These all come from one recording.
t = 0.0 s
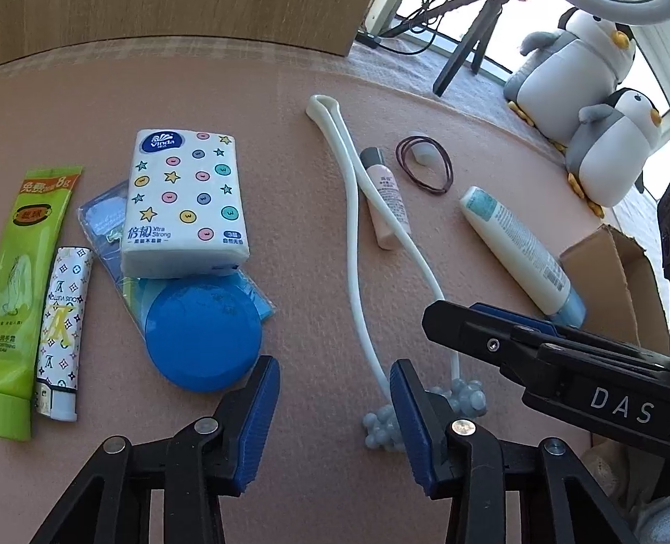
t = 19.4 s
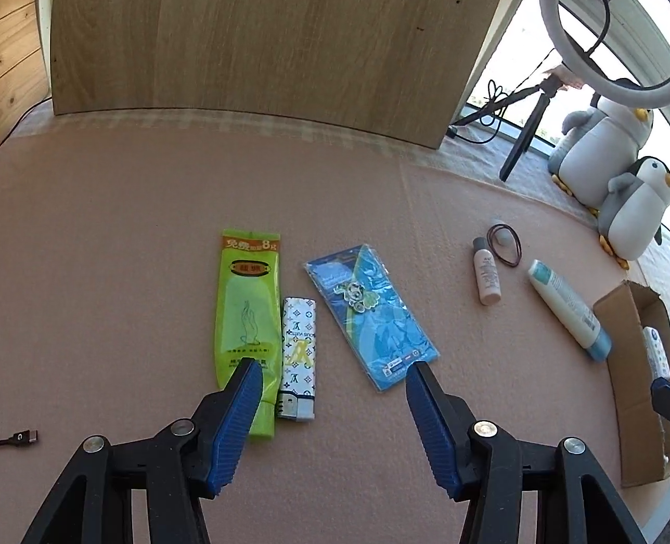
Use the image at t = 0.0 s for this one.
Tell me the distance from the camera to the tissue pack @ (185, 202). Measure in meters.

0.123 meters or so.

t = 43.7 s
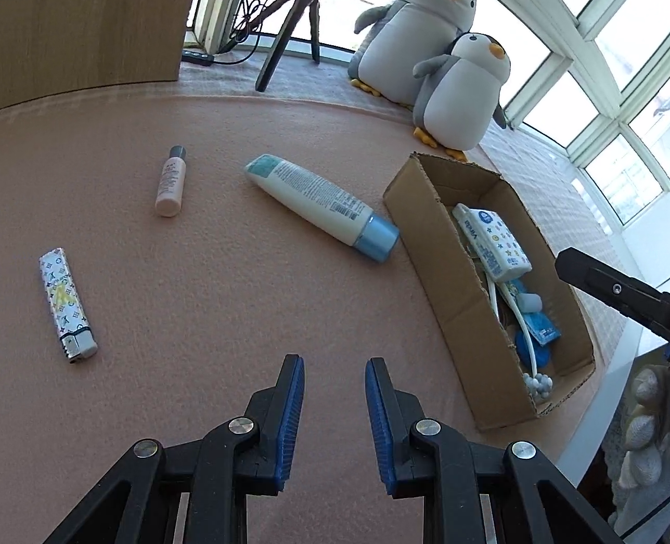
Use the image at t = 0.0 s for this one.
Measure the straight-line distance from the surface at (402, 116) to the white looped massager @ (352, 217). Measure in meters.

Looks like 0.149 meters.

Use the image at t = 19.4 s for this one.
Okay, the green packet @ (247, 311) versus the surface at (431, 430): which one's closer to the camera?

Going with the surface at (431, 430).

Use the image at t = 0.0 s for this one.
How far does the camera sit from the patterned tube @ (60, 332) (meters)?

About 0.103 meters from the camera.

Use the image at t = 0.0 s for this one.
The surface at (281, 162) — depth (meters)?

The depth is 0.196 meters.

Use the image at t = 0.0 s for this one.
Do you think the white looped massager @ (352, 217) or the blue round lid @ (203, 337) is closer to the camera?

The blue round lid is nearer the lens.

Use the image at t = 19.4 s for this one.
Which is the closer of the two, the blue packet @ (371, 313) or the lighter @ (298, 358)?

Closer: the lighter

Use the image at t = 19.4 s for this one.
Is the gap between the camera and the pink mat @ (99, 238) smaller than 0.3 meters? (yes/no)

Yes.

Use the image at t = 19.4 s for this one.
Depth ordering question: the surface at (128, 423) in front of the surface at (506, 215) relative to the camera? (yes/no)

Yes.

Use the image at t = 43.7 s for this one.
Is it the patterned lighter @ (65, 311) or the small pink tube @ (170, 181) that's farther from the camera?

The farther one is the small pink tube.

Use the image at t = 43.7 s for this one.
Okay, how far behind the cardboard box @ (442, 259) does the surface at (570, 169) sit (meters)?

It's 0.870 meters farther away.

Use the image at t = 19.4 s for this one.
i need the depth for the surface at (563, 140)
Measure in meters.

0.495 meters or so.

